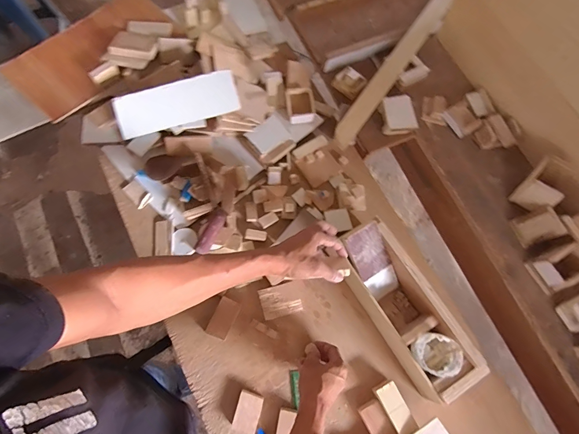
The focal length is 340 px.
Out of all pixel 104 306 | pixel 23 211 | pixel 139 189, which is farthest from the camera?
pixel 23 211

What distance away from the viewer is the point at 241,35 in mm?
804

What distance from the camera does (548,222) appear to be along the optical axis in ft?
2.26

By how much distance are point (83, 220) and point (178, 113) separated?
40.83 inches

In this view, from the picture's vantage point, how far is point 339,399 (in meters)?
0.62

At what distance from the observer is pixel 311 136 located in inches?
29.92

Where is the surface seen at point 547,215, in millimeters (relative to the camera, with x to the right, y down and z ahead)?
(499, -4, 689)

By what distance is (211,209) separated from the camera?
663mm

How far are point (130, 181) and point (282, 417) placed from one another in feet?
1.79

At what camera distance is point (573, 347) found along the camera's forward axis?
67.0cm

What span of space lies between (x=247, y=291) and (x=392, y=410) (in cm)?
32.7

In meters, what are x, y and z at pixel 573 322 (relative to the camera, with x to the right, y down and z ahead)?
(0.529, 0.198, 0.669)

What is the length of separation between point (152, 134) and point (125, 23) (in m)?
0.32

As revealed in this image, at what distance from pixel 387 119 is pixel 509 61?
0.876 feet

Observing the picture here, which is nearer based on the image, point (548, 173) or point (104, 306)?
point (104, 306)

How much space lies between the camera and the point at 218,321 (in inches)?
24.70

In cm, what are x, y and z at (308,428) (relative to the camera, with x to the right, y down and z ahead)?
(2.4, 29.3, 46.7)

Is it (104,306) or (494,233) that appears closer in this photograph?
(104,306)

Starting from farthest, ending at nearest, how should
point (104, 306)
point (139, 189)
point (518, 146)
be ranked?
point (518, 146)
point (139, 189)
point (104, 306)

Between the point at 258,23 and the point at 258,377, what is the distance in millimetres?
816

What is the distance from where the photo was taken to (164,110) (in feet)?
2.18

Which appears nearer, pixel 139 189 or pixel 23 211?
pixel 139 189

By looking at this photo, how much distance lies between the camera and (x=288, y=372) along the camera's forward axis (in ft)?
2.05
